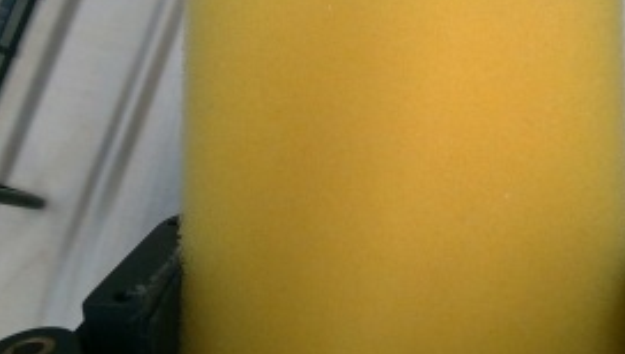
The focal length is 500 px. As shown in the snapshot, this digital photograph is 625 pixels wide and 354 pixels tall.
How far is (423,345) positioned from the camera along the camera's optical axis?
68 mm

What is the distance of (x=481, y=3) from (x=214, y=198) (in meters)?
0.047

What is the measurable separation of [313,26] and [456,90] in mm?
22

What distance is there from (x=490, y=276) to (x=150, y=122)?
128 millimetres

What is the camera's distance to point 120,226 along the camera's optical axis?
15.9cm

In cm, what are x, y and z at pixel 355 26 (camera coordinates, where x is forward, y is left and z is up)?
(7.1, -0.6, 2.1)

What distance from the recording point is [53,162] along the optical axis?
0.165 meters

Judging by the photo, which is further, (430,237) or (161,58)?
(161,58)

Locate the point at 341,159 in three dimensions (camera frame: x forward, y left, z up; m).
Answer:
(0.070, -0.004, 0.002)

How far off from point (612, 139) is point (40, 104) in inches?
6.52

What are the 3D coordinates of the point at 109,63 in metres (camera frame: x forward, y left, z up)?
(0.171, 0.066, 0.037)

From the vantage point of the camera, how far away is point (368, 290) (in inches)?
2.71

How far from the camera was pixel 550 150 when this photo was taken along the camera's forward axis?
0.069 meters

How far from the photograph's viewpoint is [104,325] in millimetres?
68

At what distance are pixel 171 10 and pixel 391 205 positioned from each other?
0.437ft

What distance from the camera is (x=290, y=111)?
71 millimetres

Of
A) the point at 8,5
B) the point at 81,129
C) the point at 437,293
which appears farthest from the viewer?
the point at 81,129

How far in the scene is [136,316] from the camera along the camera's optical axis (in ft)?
0.219

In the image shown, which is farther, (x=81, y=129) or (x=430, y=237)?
(x=81, y=129)

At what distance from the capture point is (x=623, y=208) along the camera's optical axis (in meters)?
0.073

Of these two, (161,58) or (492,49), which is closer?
(492,49)

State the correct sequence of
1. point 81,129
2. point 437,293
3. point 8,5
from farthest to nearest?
point 81,129 > point 8,5 > point 437,293

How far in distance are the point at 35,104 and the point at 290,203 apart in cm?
13.4
